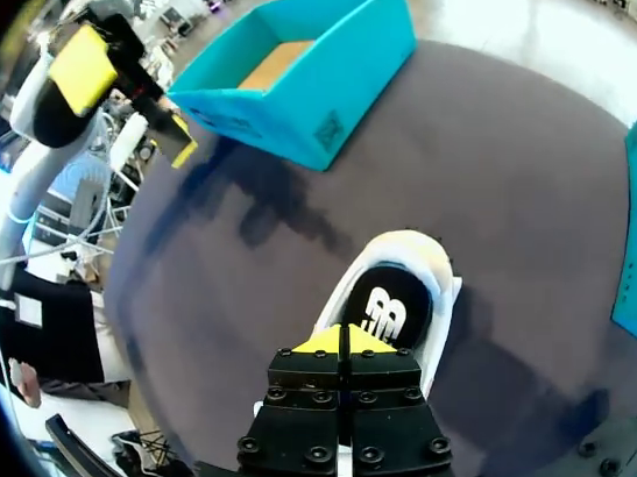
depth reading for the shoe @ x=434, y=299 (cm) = 13
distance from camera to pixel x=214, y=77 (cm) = 42
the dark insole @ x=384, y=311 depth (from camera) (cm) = 15
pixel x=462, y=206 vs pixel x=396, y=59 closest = pixel x=462, y=206
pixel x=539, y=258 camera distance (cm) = 17
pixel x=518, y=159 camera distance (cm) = 20
